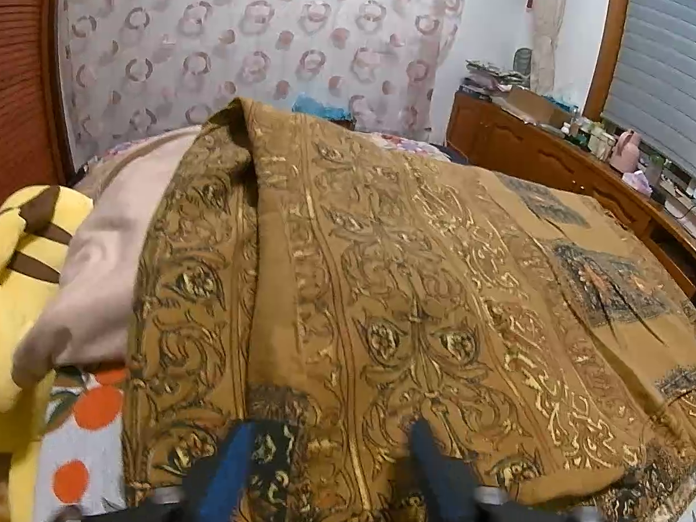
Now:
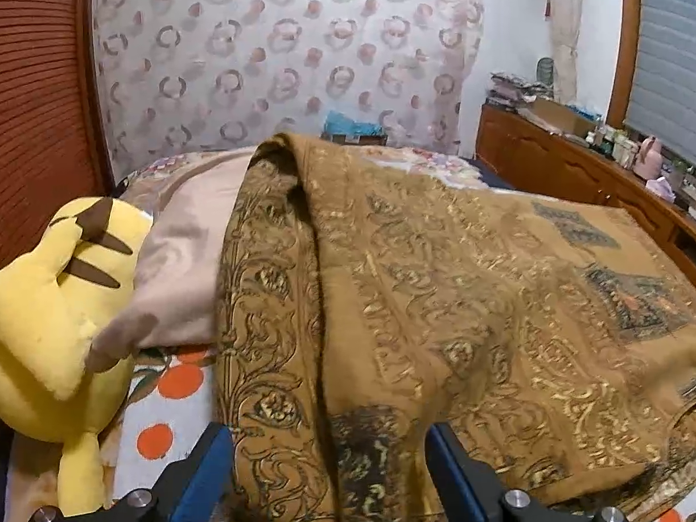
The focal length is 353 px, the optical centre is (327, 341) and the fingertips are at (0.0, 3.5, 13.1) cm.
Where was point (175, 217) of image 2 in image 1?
[108, 207]
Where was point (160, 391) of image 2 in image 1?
[77, 419]
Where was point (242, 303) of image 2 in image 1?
[156, 317]
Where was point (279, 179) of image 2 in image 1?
[219, 153]
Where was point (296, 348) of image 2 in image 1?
[224, 372]
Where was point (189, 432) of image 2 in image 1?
[106, 474]
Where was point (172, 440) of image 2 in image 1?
[88, 482]
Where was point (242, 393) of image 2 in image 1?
[153, 437]
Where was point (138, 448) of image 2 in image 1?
[54, 489]
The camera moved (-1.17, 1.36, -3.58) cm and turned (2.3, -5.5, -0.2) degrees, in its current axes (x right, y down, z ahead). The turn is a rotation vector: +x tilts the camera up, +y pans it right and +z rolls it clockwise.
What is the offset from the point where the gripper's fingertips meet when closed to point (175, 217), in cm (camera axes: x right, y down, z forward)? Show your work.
Match in image 1: (108, 207)
Lens distortion: too large to triangulate
Depth ≈ 24.9 cm
Right of the camera ≈ -12.1 cm
Down from the camera ≈ -9.8 cm
From the fingertips = (right, down, depth) - fingertips = (-12.1, -9.8, 24.9) - (0.0, 3.5, 13.1) = (-12.1, -13.3, 11.8) cm
Would closing now pinch that exact spot? no
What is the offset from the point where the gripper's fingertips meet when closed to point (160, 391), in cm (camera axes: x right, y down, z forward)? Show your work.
Match in image 1: (77, 419)
Lens distortion: too large to triangulate
Depth ≈ 17.1 cm
Right of the camera ≈ -8.9 cm
Down from the camera ≈ 2.6 cm
From the fingertips = (right, down, depth) - fingertips = (-8.9, 2.6, 17.1) - (0.0, 3.5, 13.1) = (-8.9, -0.9, 4.0) cm
Would closing now pinch that exact spot? no
